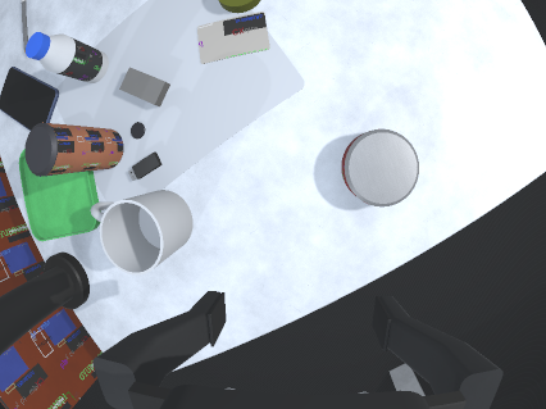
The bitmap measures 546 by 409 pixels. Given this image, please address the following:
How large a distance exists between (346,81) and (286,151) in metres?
0.110

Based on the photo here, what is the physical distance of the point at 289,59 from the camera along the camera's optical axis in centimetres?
33.5

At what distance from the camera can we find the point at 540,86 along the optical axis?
0.986 feet

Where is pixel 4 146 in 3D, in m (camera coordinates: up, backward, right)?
(0.103, -0.393, -0.474)

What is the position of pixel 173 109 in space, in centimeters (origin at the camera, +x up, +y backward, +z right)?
(11.7, -35.7, -12.4)

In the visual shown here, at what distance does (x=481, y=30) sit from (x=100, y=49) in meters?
0.524

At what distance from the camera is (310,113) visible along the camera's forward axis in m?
0.343

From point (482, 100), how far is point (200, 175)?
14.64 inches

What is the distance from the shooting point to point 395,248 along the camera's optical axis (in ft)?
1.172

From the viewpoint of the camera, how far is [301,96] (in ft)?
1.120

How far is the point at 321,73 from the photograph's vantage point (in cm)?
33.5

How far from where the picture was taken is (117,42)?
350mm

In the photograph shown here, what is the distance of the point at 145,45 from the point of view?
347 mm

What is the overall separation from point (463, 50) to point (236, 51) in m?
0.289
